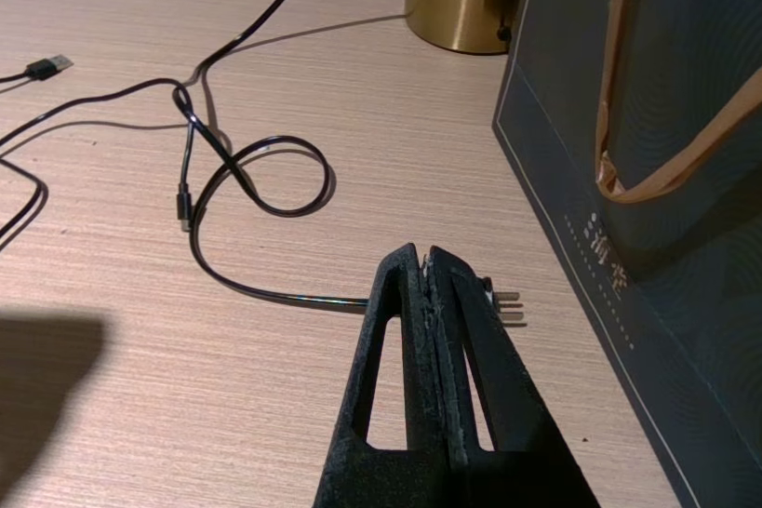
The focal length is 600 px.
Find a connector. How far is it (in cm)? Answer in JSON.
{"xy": [54, 64], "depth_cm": 46.8}
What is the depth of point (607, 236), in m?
0.320
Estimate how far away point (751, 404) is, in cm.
23.2
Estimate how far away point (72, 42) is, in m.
0.499
